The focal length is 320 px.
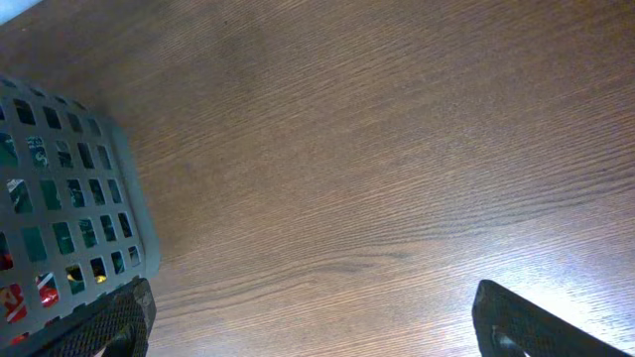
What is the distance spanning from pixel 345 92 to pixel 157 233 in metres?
0.265

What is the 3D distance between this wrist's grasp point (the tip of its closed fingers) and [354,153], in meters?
0.239

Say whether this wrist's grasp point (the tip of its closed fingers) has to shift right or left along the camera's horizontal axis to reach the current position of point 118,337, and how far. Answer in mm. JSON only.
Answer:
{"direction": "left", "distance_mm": 48}

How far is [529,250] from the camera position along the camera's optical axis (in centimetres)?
29.3

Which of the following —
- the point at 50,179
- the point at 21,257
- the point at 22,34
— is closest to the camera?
the point at 21,257

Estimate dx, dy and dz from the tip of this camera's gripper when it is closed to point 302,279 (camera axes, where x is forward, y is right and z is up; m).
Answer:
(0.243, -0.013, -0.072)

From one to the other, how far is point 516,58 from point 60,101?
432 millimetres

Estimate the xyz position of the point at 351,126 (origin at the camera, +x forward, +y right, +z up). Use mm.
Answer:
(323, 37, 51)

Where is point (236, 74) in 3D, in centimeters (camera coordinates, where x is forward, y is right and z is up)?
(34.6, -8.4, 11.0)

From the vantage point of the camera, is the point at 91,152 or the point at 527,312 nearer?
the point at 527,312

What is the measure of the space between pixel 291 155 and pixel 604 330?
1.071 feet

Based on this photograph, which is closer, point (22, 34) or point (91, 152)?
point (91, 152)

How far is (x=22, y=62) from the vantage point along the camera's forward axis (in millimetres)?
402

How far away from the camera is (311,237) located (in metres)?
0.334

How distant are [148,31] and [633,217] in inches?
20.31

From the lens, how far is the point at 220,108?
1.150ft

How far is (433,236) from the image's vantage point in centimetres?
31.0

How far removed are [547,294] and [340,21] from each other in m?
0.324

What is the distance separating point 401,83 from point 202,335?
347 mm

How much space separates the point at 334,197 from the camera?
32.8 centimetres

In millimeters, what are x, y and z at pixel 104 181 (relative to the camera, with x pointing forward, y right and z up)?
(325, -213, -5)

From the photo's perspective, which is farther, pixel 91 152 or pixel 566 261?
pixel 91 152

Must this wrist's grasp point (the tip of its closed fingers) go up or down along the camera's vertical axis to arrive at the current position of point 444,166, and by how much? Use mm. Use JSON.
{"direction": "up", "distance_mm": 45}

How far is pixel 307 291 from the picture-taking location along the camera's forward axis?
1.105ft

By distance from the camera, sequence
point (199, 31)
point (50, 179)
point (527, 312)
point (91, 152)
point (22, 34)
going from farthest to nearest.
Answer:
point (22, 34) → point (199, 31) → point (91, 152) → point (50, 179) → point (527, 312)

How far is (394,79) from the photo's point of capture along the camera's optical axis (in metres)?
0.313

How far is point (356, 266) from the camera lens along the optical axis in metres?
0.326
